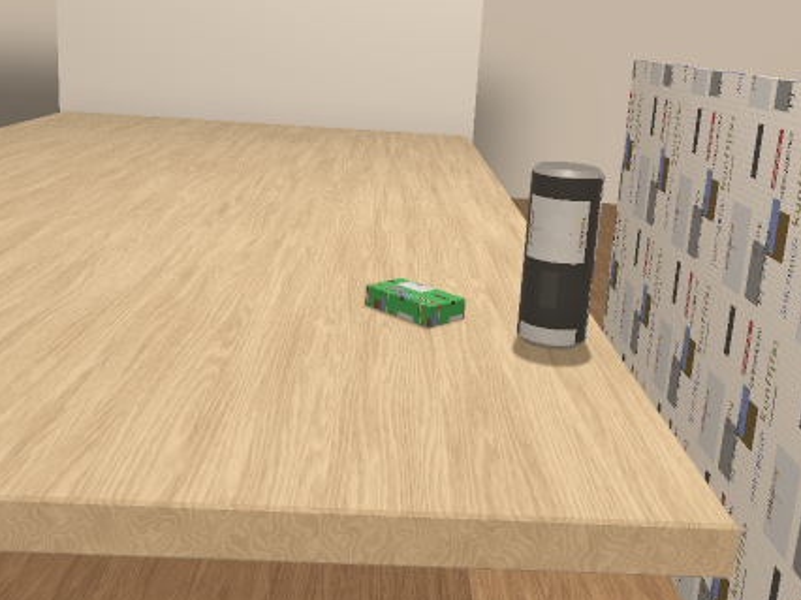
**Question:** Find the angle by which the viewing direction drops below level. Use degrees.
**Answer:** 16

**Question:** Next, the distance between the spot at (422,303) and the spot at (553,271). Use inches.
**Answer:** 4.3

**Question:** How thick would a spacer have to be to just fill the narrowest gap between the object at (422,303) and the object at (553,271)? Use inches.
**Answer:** 1.9

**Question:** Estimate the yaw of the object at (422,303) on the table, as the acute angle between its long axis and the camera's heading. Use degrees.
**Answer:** 45

